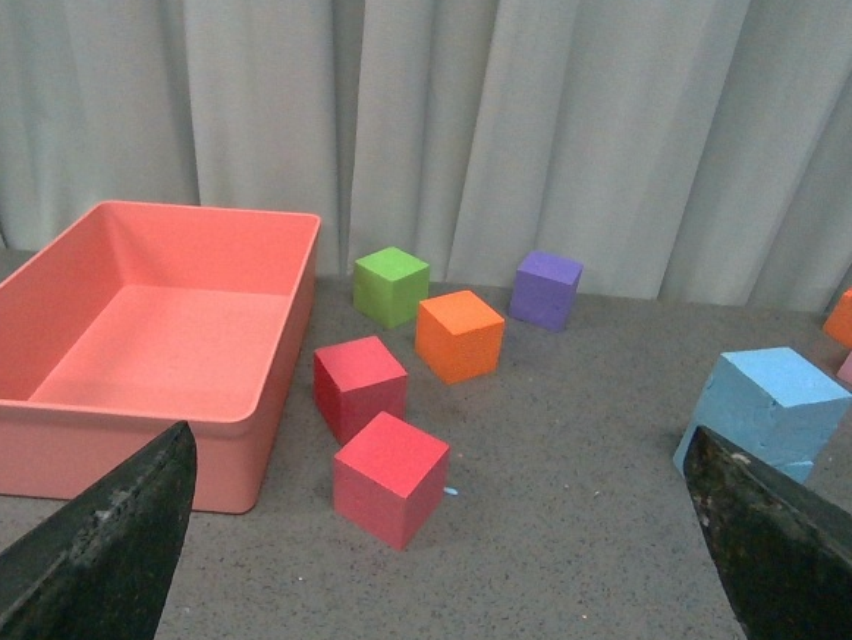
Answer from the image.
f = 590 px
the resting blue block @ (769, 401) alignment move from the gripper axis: Right by 24.6 centimetres, down by 15.8 centimetres
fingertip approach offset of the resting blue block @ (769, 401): 23.2 centimetres
